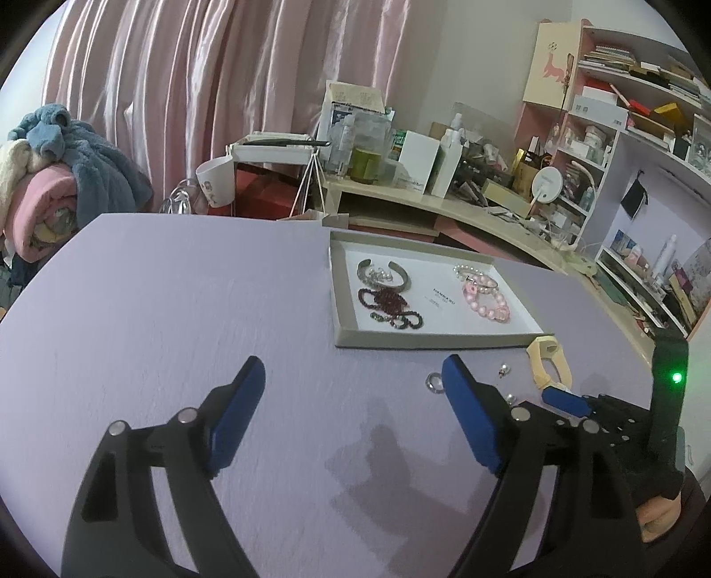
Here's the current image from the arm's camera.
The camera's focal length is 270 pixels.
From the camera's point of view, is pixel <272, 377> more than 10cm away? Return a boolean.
True

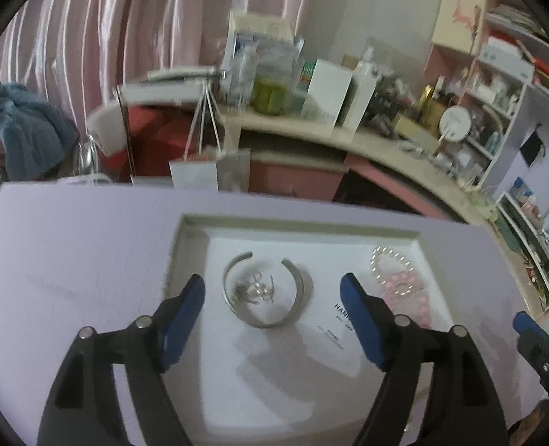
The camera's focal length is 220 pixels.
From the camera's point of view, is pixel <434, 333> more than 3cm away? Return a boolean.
True

